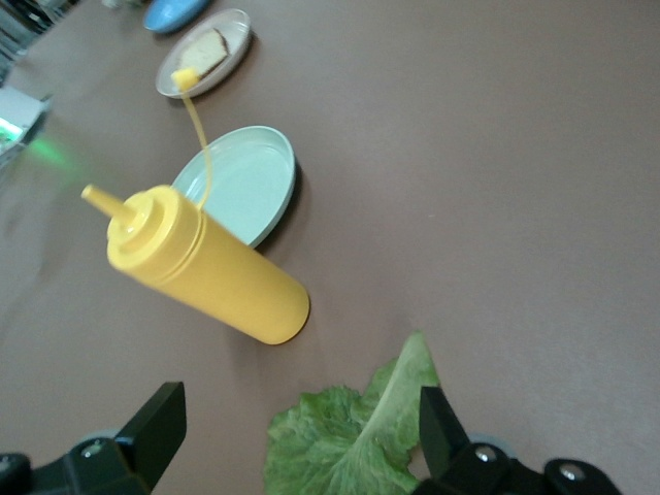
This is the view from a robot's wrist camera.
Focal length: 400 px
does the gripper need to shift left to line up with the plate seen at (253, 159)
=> Yes.
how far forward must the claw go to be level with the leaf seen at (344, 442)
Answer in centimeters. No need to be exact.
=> 11
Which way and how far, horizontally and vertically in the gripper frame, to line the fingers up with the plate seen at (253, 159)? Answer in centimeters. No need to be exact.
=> left by 8; up by 13
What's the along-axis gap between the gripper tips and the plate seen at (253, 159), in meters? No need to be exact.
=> 0.35
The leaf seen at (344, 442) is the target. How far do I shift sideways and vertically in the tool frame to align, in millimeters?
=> right by 20; down by 89
